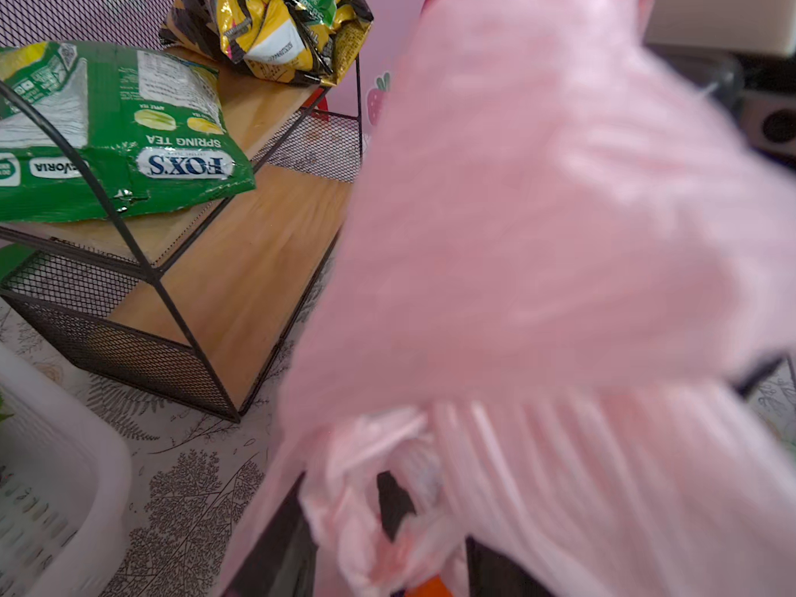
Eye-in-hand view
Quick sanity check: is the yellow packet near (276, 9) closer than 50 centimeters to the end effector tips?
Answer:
Yep.
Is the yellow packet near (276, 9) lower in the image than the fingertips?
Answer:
Nope.
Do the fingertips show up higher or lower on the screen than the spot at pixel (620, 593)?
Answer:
Higher.
